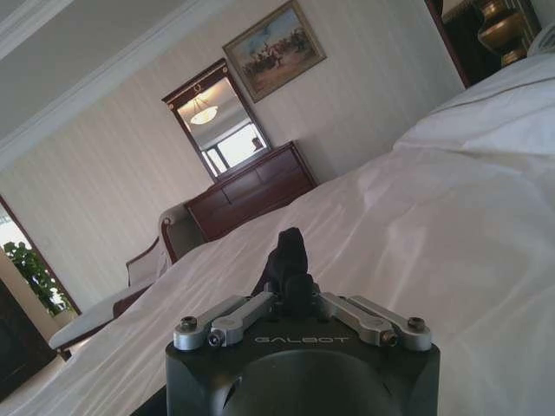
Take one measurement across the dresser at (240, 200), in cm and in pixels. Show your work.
Real size: about 113.7 cm
Endpoints: (198, 225), (304, 163)
Size in pixels = sqrt((304 - 198)^2 + (225 - 163)^2) = 123 px
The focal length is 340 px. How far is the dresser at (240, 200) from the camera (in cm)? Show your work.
Distance = focal length * real size / size in pixels = 340 * 113.7 / 123 = 314.3 cm
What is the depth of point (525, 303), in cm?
26.1
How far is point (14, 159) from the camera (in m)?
3.794
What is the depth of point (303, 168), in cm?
293.4
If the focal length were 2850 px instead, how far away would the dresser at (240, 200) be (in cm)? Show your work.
Distance = focal length * real size / size in pixels = 2850 * 113.7 / 123 = 2634.5 cm
